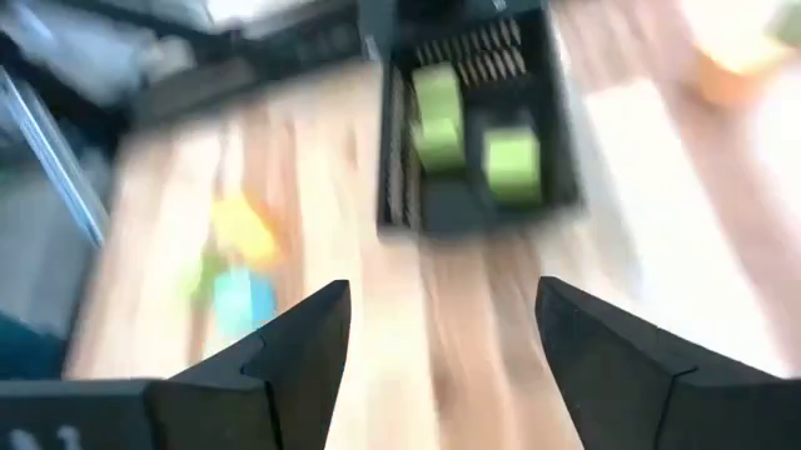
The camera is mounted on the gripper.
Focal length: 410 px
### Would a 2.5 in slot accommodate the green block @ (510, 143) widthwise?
Yes

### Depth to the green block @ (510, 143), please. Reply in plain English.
Looking through the camera, the green block @ (510, 143) is about 24.3 cm away.

